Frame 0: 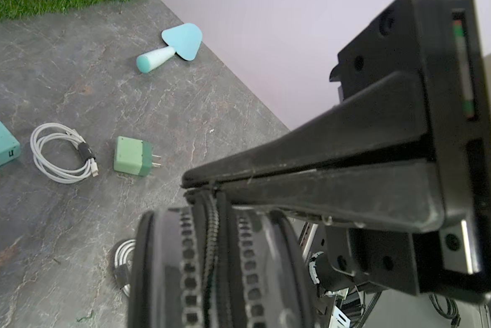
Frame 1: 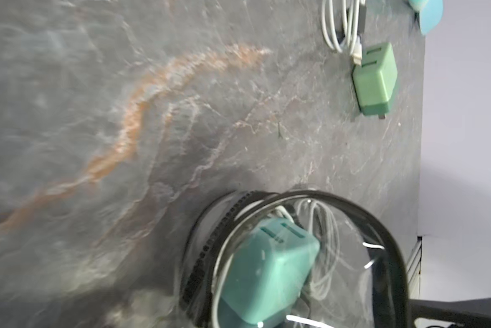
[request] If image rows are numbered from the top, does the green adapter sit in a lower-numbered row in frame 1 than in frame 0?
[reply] yes
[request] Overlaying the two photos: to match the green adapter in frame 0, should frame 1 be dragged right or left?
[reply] left
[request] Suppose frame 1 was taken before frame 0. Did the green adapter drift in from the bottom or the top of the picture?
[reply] the top
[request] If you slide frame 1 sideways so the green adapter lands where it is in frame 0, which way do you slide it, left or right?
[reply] left
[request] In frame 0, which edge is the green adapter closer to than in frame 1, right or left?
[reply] left
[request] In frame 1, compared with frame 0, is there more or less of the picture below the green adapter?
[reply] more
